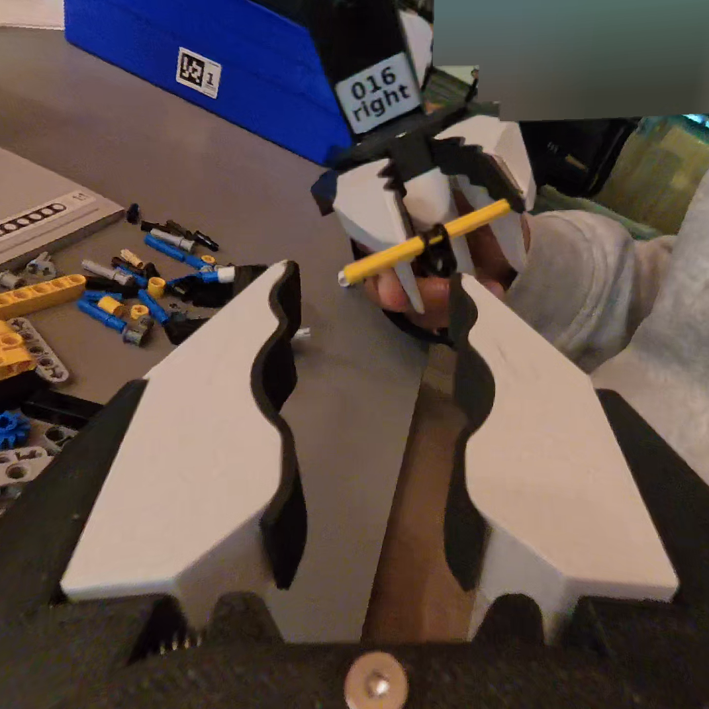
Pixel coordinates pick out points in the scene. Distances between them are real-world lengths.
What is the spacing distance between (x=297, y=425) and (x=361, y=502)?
0.144 feet

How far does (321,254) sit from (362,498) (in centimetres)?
19.2

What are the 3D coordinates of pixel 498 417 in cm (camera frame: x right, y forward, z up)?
(2.4, 8.6, -1.0)

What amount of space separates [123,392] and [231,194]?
31.3 centimetres

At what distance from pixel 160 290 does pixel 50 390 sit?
0.262 ft

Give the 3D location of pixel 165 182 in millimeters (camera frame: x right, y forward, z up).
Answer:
(-125, 359, 116)

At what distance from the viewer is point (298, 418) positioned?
239 mm

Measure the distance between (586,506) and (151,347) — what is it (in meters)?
0.21

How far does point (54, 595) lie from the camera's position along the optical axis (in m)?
0.07

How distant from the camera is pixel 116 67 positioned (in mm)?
489

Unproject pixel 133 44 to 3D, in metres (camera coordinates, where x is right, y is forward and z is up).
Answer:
(-0.196, 0.474, 0.277)

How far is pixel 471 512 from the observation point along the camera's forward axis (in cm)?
7.4

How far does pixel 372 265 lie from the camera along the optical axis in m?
0.15

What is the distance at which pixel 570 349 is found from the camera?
369 millimetres

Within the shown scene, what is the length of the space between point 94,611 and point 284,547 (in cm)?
2.3

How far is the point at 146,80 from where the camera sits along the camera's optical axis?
0.49 metres

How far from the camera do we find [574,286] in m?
0.35

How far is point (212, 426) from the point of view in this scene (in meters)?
0.09
